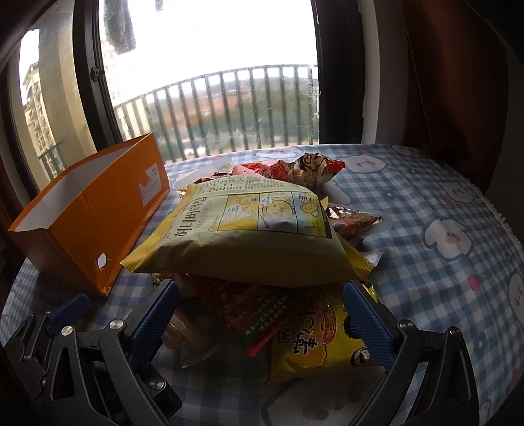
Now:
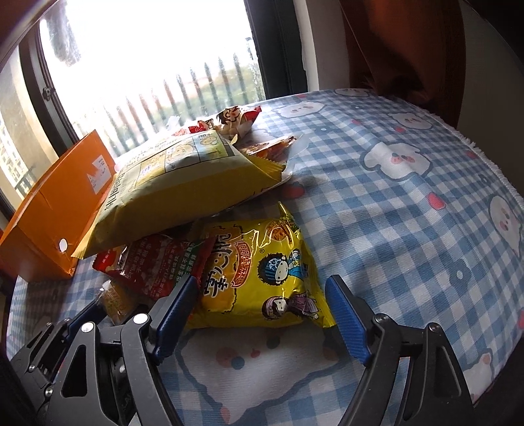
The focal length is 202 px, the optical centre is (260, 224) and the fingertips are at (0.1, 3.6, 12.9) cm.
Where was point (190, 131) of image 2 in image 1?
[273, 172]
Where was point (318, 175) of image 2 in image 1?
[391, 248]
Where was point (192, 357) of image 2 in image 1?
[278, 411]
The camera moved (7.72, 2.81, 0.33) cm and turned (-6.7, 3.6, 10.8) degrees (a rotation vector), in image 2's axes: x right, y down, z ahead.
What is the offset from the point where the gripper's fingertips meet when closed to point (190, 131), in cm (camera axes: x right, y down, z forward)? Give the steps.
In image 1: (273, 172)
Lens distortion: too large to triangulate
Depth by eye ≈ 23.5 cm
Right of the camera ≈ -9.3 cm
Down from the camera ≈ -12.3 cm
From the fingertips = (right, down, depth) - fingertips = (-9.3, -12.3, 23.5) - (0.1, 3.6, 12.9) = (-9.4, -15.9, 10.6) cm
Is that point where the fingertips would close? no
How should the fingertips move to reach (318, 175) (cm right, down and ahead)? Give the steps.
In image 1: (391, 248)
Lens distortion: too large to triangulate
Depth by eye ≈ 20.3 cm
Right of the camera ≈ 6.0 cm
Down from the camera ≈ -5.2 cm
From the fingertips = (right, down, depth) - fingertips = (6.0, -5.2, 20.3) - (0.1, 3.6, 12.9) = (5.9, -8.8, 7.4) cm
Is that point where the fingertips would close? no
